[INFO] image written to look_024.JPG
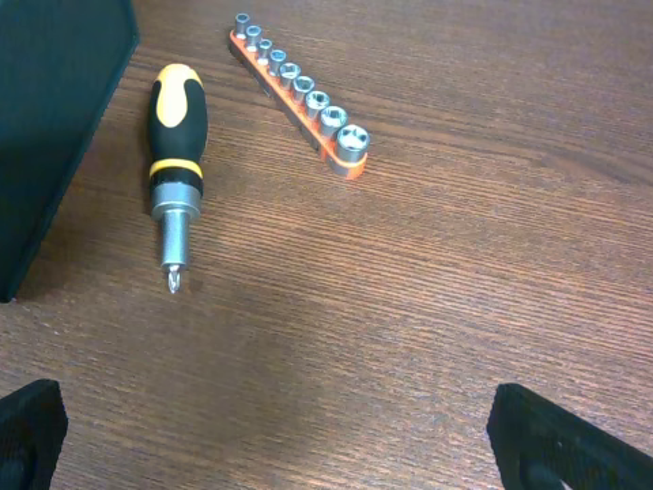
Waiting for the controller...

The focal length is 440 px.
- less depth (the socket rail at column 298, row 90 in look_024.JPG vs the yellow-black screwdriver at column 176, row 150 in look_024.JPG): the yellow-black screwdriver
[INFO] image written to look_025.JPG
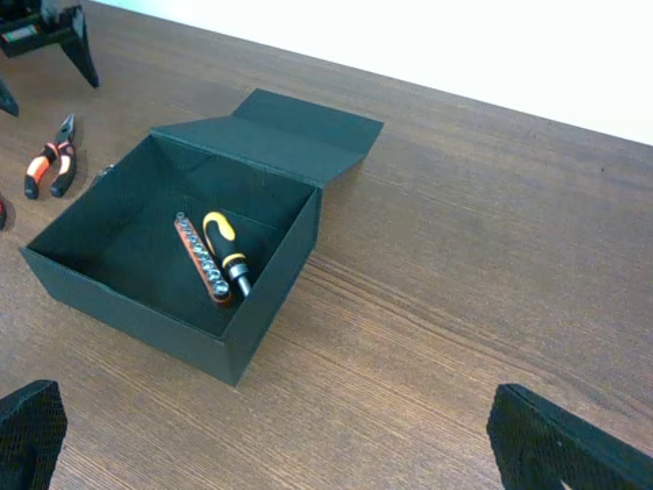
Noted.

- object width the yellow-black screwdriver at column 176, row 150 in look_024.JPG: 24mm
